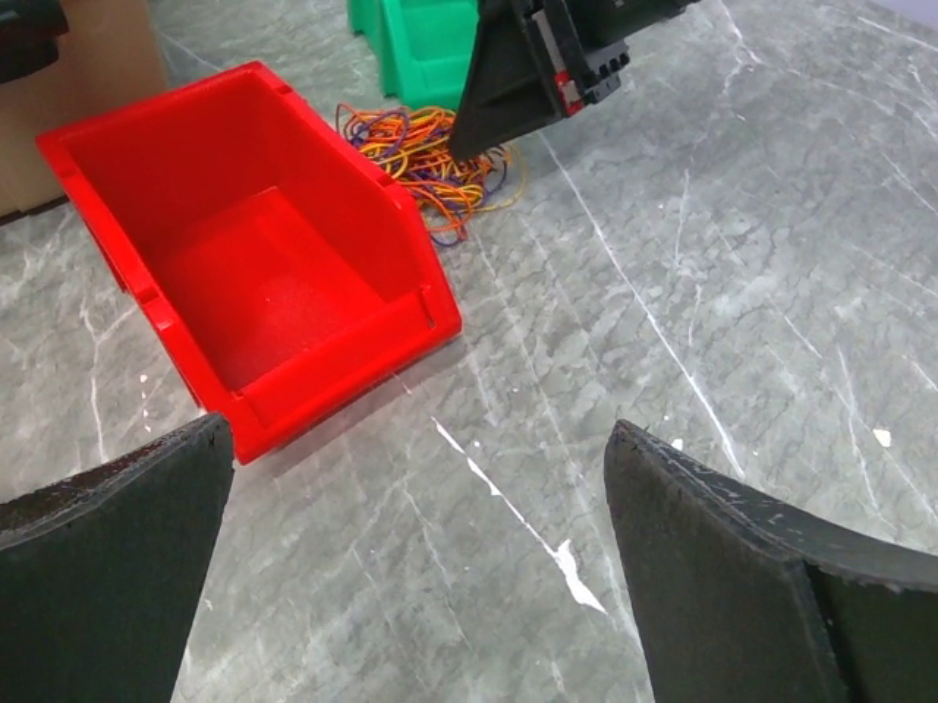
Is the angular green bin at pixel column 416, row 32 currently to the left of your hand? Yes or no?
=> yes
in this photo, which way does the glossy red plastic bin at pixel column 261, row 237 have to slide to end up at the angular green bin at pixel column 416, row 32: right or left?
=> right
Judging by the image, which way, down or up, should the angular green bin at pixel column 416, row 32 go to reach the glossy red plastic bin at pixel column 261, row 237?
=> down
